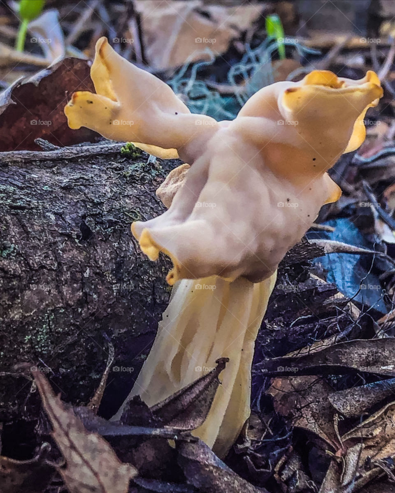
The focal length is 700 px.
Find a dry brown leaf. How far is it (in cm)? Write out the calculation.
Position in the image: (306, 404)
Edge pixels: (276, 378), (338, 443)
Span in pixels = sqrt((338 - 276)^2 + (443 - 378)^2) = 90 px
True span ≈ 2.0 cm
Depth = focal length * true span / span in pixels = 700 * 2.0 / 90 = 15.6 cm
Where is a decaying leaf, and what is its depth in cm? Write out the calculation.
Position in the image: (191, 401)
Edge pixels: (165, 424), (228, 360)
Span in pixels = sqrt((228 - 165)^2 + (424 - 360)^2) = 90 px
True span ≈ 1.8 cm
Depth = focal length * true span / span in pixels = 700 * 1.8 / 90 = 14.0 cm
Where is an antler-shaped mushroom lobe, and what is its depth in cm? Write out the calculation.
Position in the image: (134, 107)
Edge pixels: (76, 92), (207, 138)
Span in pixels = sqrt((207 - 76)^2 + (138 - 92)^2) = 139 px
True span ≈ 2.6 cm
Depth = focal length * true span / span in pixels = 700 * 2.6 / 139 = 13.1 cm
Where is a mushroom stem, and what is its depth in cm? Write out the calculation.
Position in the image: (204, 342)
Edge pixels: (194, 434), (222, 278)
Span in pixels = sqrt((222 - 194)^2 + (434 - 278)^2) = 158 px
True span ≈ 3.3 cm
Depth = focal length * true span / span in pixels = 700 * 3.3 / 158 = 14.6 cm
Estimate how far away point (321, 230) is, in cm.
22.2
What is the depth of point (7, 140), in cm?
18.3
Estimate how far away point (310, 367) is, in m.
0.161
